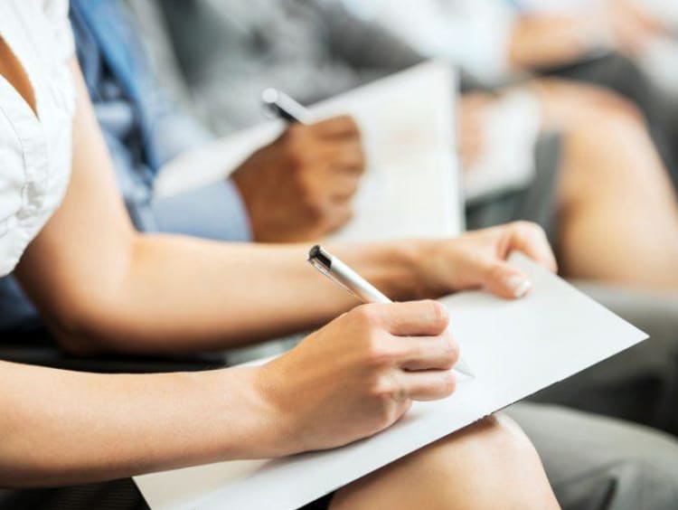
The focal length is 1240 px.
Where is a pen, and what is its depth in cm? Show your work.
Location: (355, 285)
Endpoints: (310, 250), (471, 372)
Size in pixels = √((471 − 310)² + (372 − 250)²) = 202 px
Actual size ≈ 13.0 cm
Distance = focal length × actual size ÷ size in pixels = 1240 × 13.0 ÷ 202 = 79.8 cm
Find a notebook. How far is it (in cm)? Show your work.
Location: (390, 150)
Endpoints: (164, 169), (452, 153)
Size in pixels = √((452 − 164)² + (169 − 153)²) = 288 px
Actual size ≈ 26.8 cm
Distance = focal length × actual size ÷ size in pixels = 1240 × 26.8 ÷ 288 = 115.4 cm
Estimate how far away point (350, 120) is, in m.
1.16
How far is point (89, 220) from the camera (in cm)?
92.7
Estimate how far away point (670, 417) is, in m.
1.08
